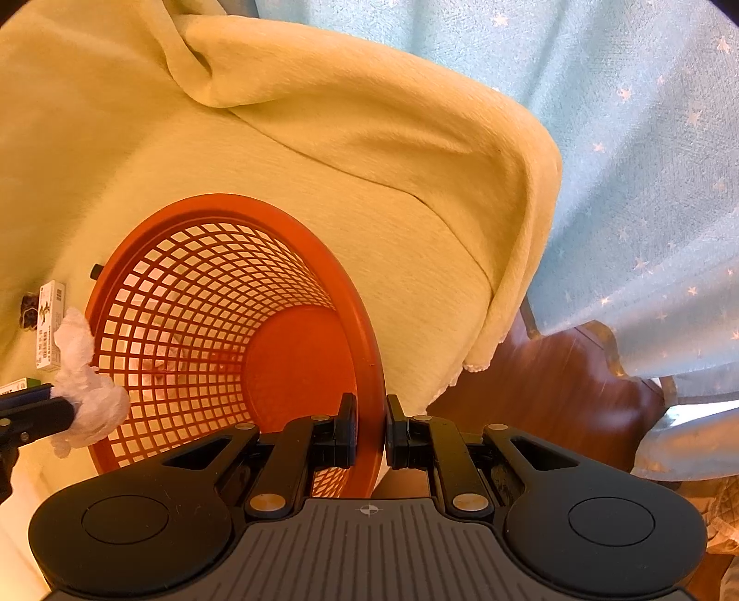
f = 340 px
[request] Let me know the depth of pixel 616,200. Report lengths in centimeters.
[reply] 36.6 centimeters
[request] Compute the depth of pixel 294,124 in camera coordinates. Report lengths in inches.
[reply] 15.0 inches
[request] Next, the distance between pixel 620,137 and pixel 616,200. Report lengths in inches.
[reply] 3.6 inches
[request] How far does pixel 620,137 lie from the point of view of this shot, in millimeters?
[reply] 307 millimeters
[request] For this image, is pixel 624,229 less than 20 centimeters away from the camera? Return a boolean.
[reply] False
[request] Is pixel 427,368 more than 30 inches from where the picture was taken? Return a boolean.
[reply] False
